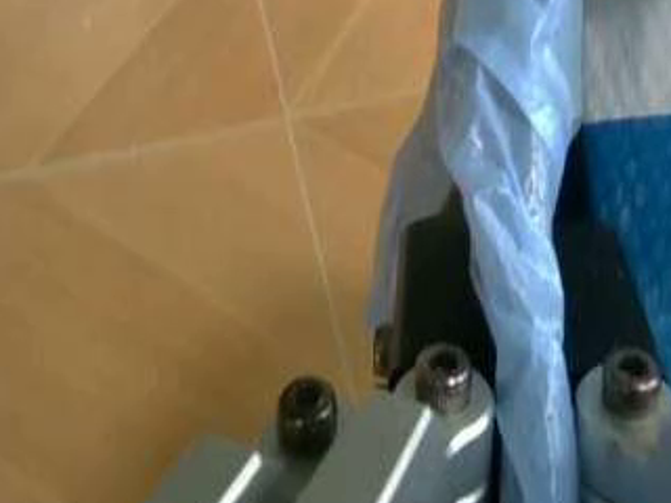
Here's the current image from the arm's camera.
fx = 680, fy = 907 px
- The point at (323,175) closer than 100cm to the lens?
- Yes.
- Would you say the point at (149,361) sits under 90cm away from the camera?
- Yes.
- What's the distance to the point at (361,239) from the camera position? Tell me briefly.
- The point at (361,239) is at a depth of 57.0cm.
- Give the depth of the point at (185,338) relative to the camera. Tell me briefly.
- The scene depth at the point at (185,338) is 53.2cm.
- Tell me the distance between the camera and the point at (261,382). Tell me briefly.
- The depth of the point at (261,382) is 51.9cm.
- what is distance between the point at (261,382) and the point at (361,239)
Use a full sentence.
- The distance from the point at (261,382) to the point at (361,239) is 12.1cm.
